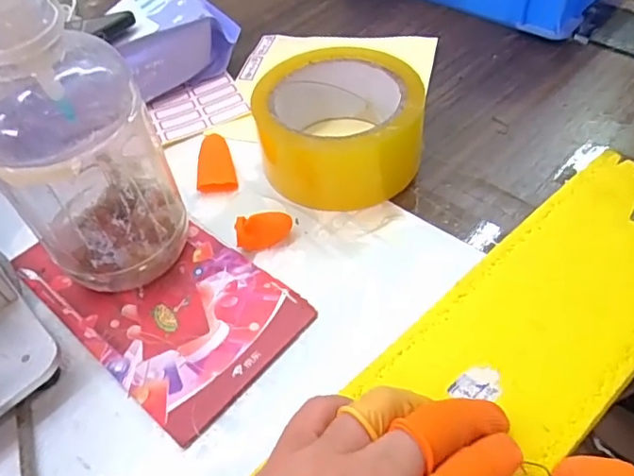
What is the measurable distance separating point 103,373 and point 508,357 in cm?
19.6

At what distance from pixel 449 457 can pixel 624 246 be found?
6.21 inches

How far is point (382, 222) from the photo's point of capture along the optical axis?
1.065 feet

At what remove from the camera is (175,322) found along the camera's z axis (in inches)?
11.40

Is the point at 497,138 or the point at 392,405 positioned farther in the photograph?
the point at 497,138

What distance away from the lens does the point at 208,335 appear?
0.924 ft

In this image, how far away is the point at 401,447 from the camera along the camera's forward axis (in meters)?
0.177

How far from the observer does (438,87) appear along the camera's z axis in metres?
0.405

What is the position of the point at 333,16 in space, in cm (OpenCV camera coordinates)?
(1.5, -19.8, 48.5)

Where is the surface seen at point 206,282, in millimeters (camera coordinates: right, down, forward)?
(-62, 25, 305)

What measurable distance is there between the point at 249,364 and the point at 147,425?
0.055m

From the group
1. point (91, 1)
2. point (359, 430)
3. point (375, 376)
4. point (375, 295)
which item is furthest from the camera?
point (91, 1)

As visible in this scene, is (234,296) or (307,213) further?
(307,213)

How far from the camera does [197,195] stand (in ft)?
1.149

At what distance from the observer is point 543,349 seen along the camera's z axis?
0.781ft

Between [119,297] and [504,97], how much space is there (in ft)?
0.962

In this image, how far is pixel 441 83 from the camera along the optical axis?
0.408 meters

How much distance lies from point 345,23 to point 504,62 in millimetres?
144

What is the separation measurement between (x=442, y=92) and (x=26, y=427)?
33.5 cm

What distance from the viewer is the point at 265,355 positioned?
0.273m

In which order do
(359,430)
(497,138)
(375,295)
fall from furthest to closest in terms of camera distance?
(497,138)
(375,295)
(359,430)

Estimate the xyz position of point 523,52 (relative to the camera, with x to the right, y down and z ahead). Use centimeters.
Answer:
(16.1, -14.5, 42.5)

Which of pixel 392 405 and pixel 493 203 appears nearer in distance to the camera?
pixel 392 405
